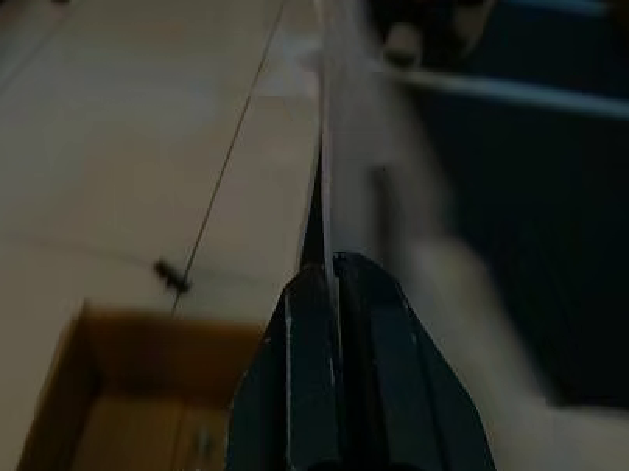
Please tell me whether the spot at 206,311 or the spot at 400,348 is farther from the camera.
Given the spot at 206,311 and the spot at 400,348, the farther one from the lens is the spot at 206,311.
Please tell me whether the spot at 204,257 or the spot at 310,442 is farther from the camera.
Given the spot at 204,257 and the spot at 310,442, the farther one from the lens is the spot at 204,257.
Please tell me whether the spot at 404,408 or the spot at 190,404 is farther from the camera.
Given the spot at 404,408 and the spot at 190,404, the farther one from the lens is the spot at 190,404.
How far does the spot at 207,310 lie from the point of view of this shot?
From where the picture was taken, the spot at 207,310 is about 101.7 centimeters away.
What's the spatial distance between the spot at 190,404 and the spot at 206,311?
A string stretched from the spot at 190,404 to the spot at 206,311 would measure 16.4 centimeters.
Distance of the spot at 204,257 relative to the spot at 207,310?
The Euclidean distance from the spot at 207,310 to the spot at 204,257 measures 10.6 centimeters.
